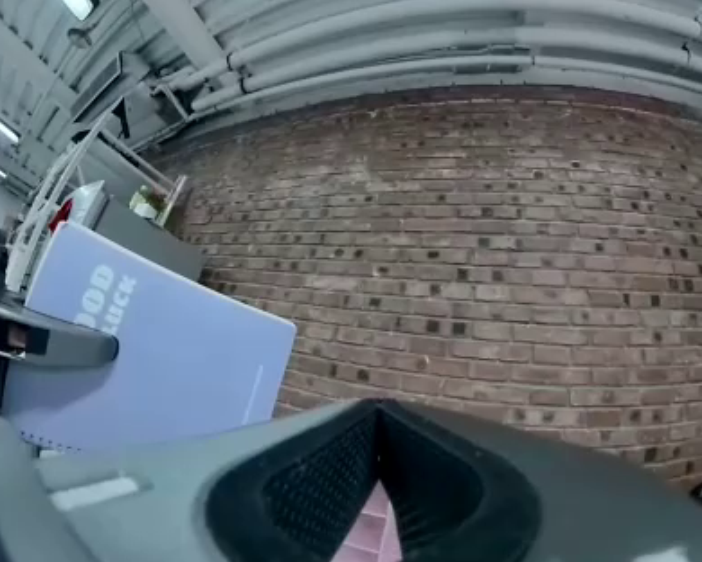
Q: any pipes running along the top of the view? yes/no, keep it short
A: yes, white pipes
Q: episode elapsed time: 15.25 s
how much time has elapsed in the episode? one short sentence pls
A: The elapsed time is 15.25 s.
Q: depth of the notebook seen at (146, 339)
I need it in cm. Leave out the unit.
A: 21.0
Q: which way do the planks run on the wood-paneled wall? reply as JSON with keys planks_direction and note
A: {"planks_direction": null, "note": "the wall is brick, not wood-paneled"}
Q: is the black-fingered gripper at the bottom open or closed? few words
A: closed, fingertips together
